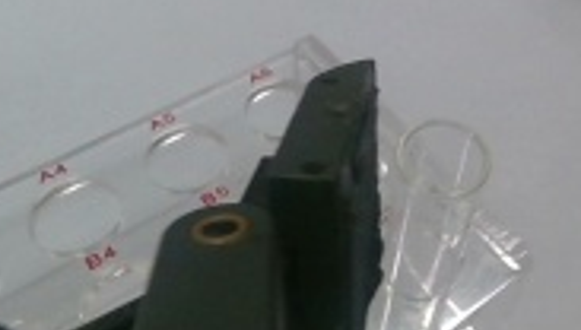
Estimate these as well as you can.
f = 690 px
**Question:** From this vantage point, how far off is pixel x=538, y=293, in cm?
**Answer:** ~20.5 centimetres

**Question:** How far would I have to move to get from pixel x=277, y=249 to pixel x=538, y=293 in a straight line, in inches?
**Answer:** ~6.1 inches

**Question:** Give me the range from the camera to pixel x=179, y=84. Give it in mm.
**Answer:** ~264 millimetres

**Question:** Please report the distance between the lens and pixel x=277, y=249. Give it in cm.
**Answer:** ~7.4 centimetres

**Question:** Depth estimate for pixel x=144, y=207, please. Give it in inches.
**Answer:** ~5.8 inches

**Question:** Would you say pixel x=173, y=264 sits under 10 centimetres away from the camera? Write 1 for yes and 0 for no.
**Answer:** 1

